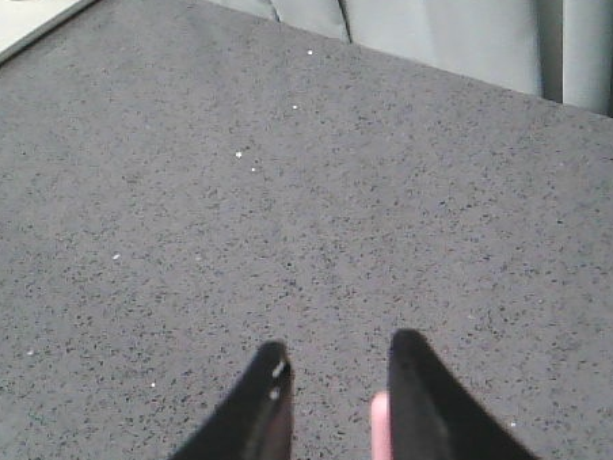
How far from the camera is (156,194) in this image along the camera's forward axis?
0.55 metres

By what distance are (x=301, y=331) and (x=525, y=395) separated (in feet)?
0.46

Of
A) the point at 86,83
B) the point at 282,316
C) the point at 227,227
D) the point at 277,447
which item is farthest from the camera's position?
the point at 86,83

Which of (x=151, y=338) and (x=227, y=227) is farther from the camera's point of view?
(x=227, y=227)

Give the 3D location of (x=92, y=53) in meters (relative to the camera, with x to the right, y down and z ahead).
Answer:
(-0.226, -0.187, 0.716)

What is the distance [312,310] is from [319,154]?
15.0 centimetres

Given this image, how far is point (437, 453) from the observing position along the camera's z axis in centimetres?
8.3

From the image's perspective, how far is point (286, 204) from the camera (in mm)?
509

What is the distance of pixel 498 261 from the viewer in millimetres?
433

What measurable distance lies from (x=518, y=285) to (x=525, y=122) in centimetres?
15.3

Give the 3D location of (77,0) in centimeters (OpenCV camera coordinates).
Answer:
(-26.2, -26.3, 77.4)

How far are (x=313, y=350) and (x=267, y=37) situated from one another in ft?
1.20

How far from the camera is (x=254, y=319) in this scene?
446 mm

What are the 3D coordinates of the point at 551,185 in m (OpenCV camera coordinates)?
(0.172, -0.031, 0.464)

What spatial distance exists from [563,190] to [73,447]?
1.170 feet

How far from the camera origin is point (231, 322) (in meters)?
0.45

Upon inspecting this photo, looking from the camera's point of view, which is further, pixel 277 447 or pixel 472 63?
pixel 472 63

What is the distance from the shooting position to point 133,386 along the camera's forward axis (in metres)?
0.43

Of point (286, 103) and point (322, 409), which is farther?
point (286, 103)

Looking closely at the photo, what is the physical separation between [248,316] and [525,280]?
181 mm

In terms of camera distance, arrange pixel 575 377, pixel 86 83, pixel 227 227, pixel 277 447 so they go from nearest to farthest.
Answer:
pixel 277 447 → pixel 575 377 → pixel 227 227 → pixel 86 83

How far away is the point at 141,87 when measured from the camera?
0.66m

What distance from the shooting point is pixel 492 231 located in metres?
0.45
